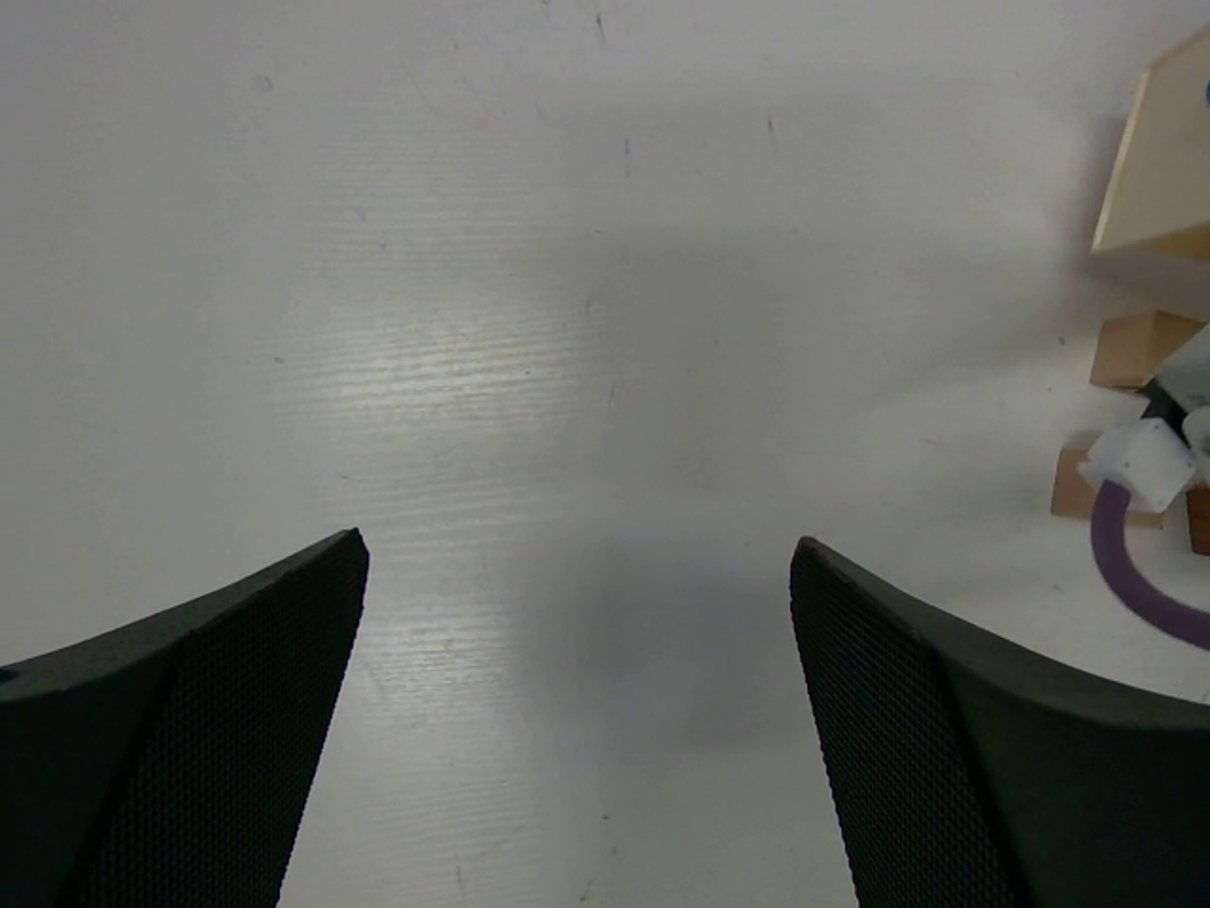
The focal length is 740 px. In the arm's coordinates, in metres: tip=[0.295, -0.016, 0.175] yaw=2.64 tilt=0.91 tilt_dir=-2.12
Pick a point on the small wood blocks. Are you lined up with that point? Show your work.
Small wood blocks: at (1144, 349)
Where the gripper would land if lowered straight down: (565, 510)
Offset right in the picture ≈ 0.242 m
Offset up in the picture ≈ 0.070 m
Picture right, in the arm's axes = (cos(yaw), sin(yaw)) = (cos(2.64), sin(2.64)) = (-0.877, 0.481)
Picture up, in the arm's axes = (-sin(yaw), cos(yaw)) = (-0.481, -0.877)
Move = offset right · picture right + offset up · picture up = 0.242 · (-0.877, 0.481) + 0.070 · (-0.481, -0.877) = (-0.246, 0.055) m
Target = tip + move = (0.295, -0.016) + (-0.246, 0.055) = (0.049, 0.039) m
Length of the move = √((-0.246)² + 0.055²) = 0.252 m
Lined up (within 0.02 m)? 0.252 ≥ 0.02, so no
